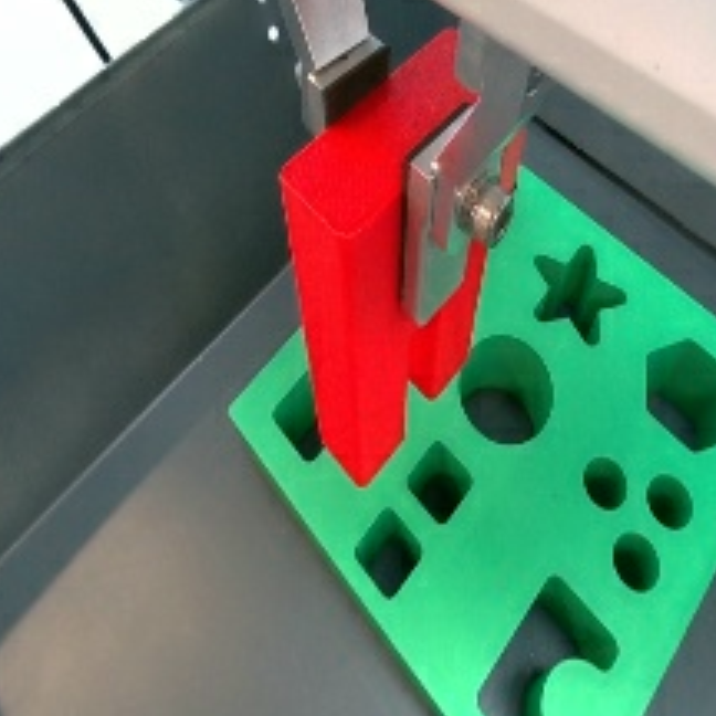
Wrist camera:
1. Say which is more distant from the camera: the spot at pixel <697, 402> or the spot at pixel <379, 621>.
the spot at pixel <697, 402>
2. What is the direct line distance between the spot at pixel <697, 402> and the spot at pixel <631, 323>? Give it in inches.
2.4 inches
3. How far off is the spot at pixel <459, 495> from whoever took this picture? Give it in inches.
12.0 inches
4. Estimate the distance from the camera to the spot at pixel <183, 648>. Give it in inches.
11.8 inches
